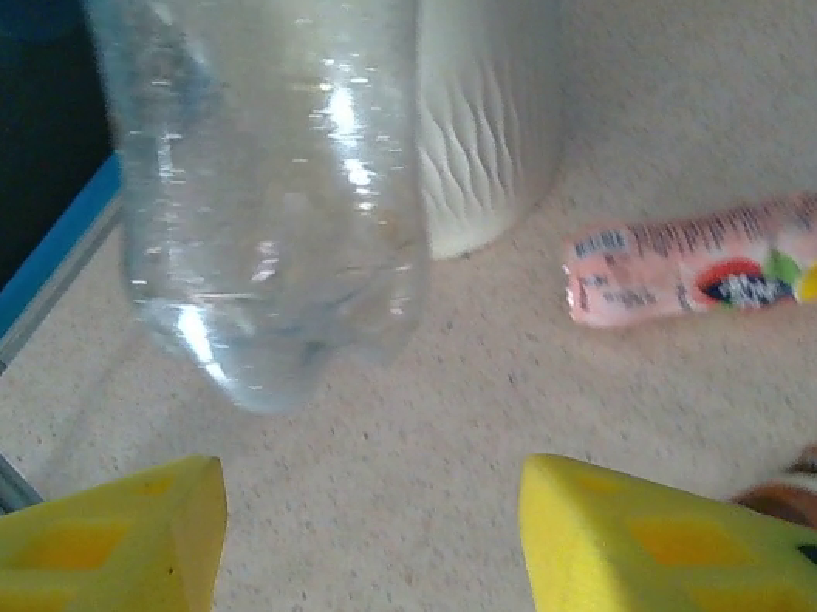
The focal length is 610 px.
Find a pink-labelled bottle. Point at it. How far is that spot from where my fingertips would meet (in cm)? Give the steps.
Where the fingertips would meet: pixel (370, 485), depth ~ 9.3 cm
Pink-labelled bottle: pixel (707, 263), depth ~ 37.1 cm
Forward = object depth - fingertip depth = 37.1 - 9.3 = 27.8 cm
Right of the fingertips ~ 21.2 cm
Down from the fingertips ~ -3.3 cm
Total distance = sqrt(forward**2 + right**2 + down**2) = sqrt(27.8**2 + 21.2**2 + (-3.3)**2) = 35.1 cm
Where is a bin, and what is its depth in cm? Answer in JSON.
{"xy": [489, 87], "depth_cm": 34.8}
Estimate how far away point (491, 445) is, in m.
0.42
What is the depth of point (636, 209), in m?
0.46
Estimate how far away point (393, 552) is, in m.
0.41
